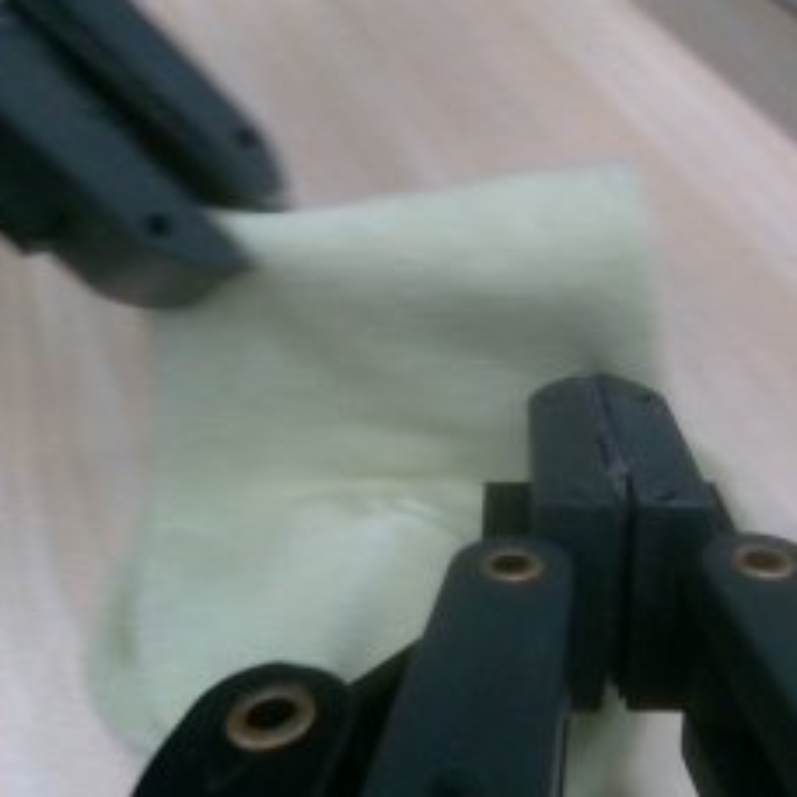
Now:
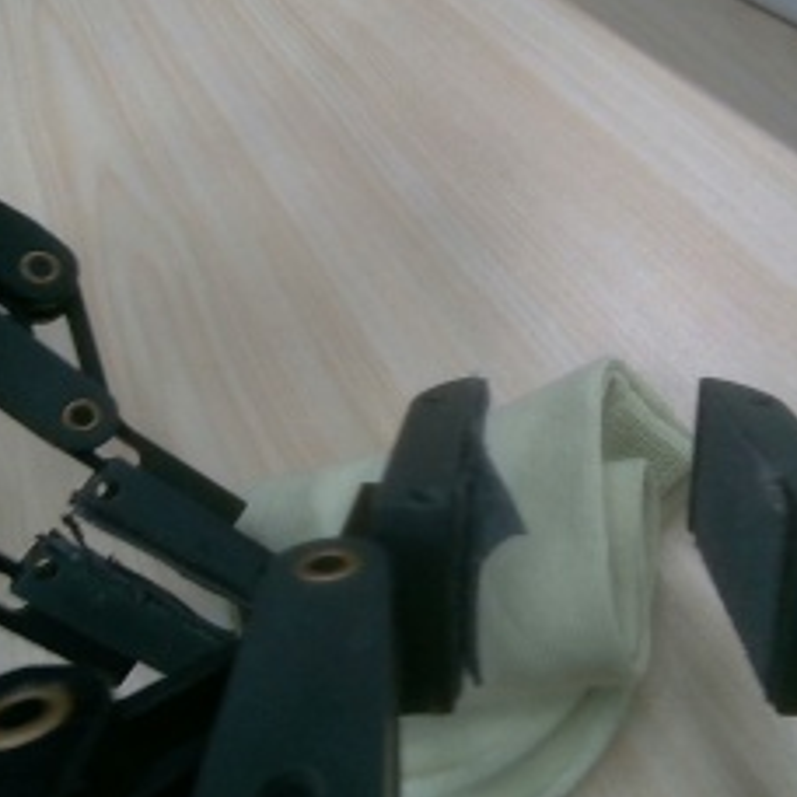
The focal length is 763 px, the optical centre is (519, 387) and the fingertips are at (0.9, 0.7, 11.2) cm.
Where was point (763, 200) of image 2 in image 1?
out of view
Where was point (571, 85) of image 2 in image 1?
[623, 88]
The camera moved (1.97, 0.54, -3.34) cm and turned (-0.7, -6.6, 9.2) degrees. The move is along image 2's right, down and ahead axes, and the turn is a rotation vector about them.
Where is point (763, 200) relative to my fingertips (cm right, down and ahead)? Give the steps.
In image 1: out of view, so can't triangulate
Depth by eye ~ 17.7 cm
Right of the camera = (x - centre x) * depth / focal length = (763 - 519) * 17.7 / 763 = 5.7 cm
Down from the camera = (y - centre y) * depth / focal length = (200 - 387) * 17.7 / 763 = -4.3 cm
From the fingertips = (right, down, depth) - fingertips = (5.7, -4.3, 17.7) - (0.9, 0.7, 11.2) = (4.8, -5.0, 6.5) cm
If I closed now, would that point be between the fingertips? no
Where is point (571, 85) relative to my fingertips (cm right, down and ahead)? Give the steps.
In image 1: (623, 88)
Lens distortion: small
Without the rotation = (623, 88) rotated by (0.7, 6.6, -9.2) degrees = (663, 51)
Shift in x = 663 - 571 = 92 px
Pixels from centre = 663 - 519 = 144 px
Depth = (focal length * move right - pixels from centre * move ahead) / shift = (763 * 1.97 - 144 * (-3.34)) / 92 = (1503.11 - (-480.96)) / 92 = 1984.07 / 92 = 21.6 cm
Right of the camera = (x - centre x) * depth / focal length = (571 - 519) * 21.6 / 763 = 1.5 cm
Down from the camera = (y - centre y) * depth / focal length = (85 - 387) * 21.6 / 763 = -8.5 cm
From the fingertips = (right, down, depth) - fingertips = (1.5, -8.5, 21.6) - (0.9, 0.7, 11.2) = (0.6, -9.2, 10.4) cm
If I closed now, would that point be between the fingertips? no
